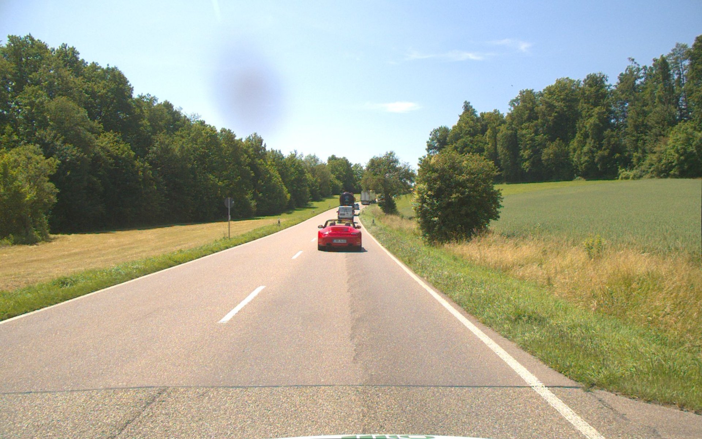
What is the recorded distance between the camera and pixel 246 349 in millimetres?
6828

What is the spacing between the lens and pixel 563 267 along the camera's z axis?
17316mm

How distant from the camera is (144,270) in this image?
16.1 m

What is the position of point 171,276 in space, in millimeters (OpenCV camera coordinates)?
(-4862, 1516, 15503)

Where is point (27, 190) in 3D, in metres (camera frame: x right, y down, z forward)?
(-24.32, -1.78, 43.61)

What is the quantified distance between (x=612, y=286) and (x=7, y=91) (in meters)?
85.7

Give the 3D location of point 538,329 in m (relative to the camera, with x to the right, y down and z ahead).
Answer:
(2.19, 1.30, 7.10)

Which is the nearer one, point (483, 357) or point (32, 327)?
point (483, 357)

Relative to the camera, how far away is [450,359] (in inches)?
253

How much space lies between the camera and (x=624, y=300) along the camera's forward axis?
493 inches

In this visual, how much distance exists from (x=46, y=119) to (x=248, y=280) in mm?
74647

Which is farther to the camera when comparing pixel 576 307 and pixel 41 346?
pixel 576 307

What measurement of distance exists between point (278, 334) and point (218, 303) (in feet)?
10.3

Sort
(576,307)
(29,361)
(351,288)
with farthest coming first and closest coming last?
(351,288) → (576,307) → (29,361)

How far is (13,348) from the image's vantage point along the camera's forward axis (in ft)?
23.9

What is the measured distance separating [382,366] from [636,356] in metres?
2.65

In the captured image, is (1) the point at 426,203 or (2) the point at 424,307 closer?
(2) the point at 424,307

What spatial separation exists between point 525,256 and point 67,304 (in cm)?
1548

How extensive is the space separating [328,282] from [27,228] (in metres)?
40.8

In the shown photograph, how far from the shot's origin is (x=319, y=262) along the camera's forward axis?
1867 centimetres

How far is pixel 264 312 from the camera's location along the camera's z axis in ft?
30.8

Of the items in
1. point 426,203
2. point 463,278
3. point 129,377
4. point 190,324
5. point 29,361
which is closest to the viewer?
point 129,377

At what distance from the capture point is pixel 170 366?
6.06 m
